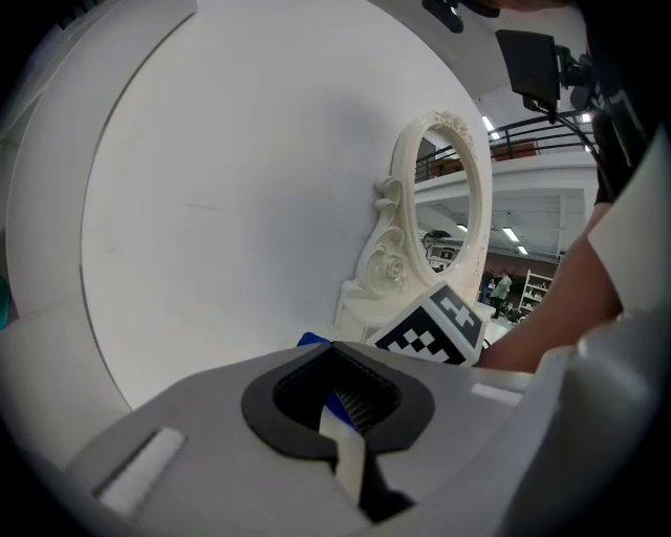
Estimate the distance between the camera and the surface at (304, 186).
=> ~13.1 inches
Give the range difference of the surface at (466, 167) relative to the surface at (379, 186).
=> ~5.2 inches
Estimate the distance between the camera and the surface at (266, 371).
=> ~2.6 inches
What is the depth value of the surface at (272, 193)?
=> ~12.3 inches
